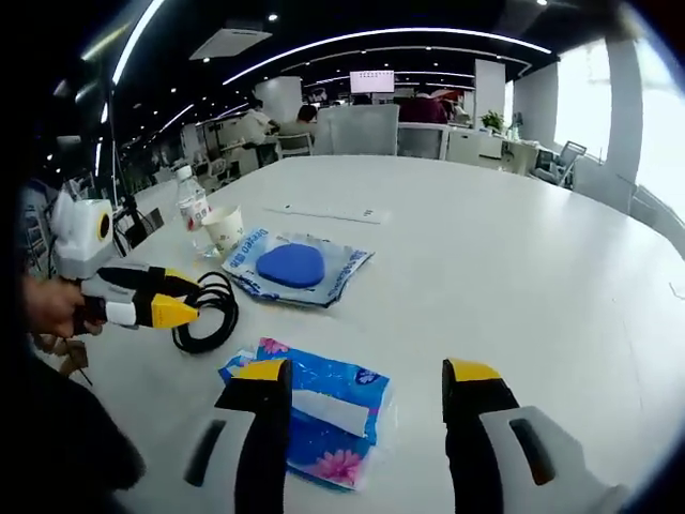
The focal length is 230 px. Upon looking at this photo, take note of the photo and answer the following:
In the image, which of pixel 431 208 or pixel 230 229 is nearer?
pixel 230 229

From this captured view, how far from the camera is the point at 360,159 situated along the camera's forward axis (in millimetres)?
910

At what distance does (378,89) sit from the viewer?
8.285 feet

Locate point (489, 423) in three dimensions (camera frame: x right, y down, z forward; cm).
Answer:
(4.2, 5.3, 5.0)

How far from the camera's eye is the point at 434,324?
236 mm

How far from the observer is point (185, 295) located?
198 millimetres

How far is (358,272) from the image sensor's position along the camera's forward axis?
315mm

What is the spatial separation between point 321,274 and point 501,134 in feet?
11.29

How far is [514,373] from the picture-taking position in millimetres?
172

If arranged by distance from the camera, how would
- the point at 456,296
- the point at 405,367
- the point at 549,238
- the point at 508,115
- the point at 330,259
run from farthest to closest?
1. the point at 508,115
2. the point at 549,238
3. the point at 330,259
4. the point at 456,296
5. the point at 405,367

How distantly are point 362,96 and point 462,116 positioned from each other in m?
2.63

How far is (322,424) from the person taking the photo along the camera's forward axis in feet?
0.39

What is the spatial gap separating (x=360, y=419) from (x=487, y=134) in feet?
10.63

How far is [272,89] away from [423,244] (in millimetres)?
5679

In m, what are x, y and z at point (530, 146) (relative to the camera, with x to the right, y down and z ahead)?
(2.248, -1.516, 2.078)

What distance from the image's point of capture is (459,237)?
14.72 inches

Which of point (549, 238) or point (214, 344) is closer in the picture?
point (214, 344)
